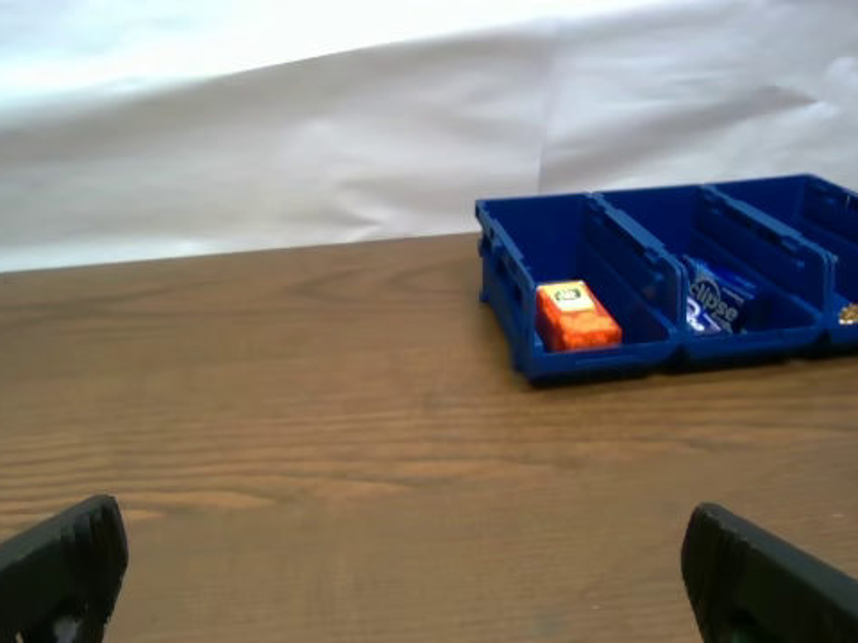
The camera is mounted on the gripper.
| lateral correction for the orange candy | right |
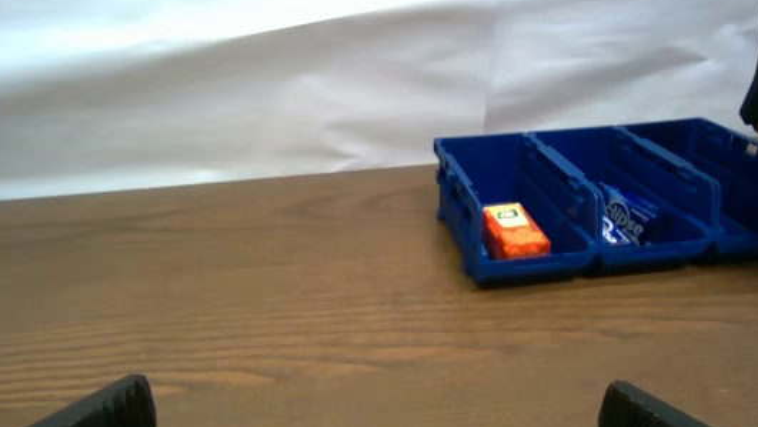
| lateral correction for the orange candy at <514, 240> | right |
